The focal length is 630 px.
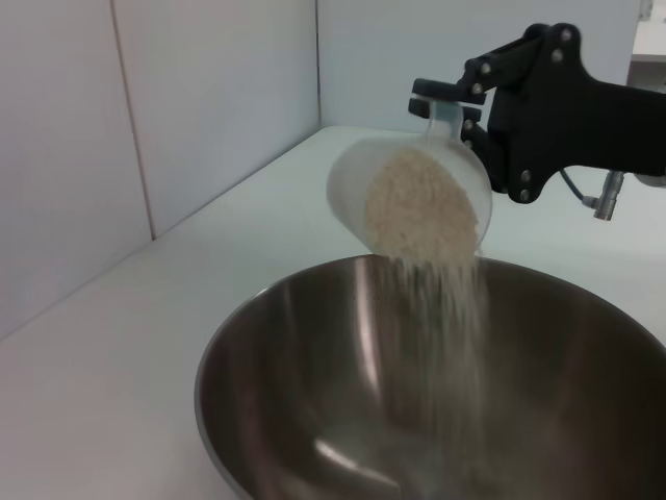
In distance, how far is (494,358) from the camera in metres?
0.39

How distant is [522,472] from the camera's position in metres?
0.34

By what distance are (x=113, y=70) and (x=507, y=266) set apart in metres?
0.35

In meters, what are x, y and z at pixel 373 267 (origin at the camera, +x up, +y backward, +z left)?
(-0.009, -0.400, -0.030)

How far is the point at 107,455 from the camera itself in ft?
1.21

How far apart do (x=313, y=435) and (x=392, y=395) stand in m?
0.06

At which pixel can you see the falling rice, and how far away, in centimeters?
[437,302], 39.8 centimeters

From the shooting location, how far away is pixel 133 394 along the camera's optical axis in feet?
1.36

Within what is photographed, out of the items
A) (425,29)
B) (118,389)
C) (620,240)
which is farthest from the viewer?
(425,29)

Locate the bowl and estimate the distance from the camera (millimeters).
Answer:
(260, 365), 349 millimeters

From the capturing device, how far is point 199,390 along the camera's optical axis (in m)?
0.29

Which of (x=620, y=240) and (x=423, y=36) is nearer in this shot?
(x=620, y=240)

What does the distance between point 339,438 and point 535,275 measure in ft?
0.49

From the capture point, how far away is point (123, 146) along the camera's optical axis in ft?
1.78

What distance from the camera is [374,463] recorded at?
0.35 meters

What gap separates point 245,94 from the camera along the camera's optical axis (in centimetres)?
70.2

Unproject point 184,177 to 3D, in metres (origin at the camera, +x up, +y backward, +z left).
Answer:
(0.074, -0.629, 0.140)

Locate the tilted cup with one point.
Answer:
[411, 188]

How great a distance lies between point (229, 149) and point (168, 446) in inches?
15.46

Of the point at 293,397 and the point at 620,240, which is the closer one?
the point at 293,397
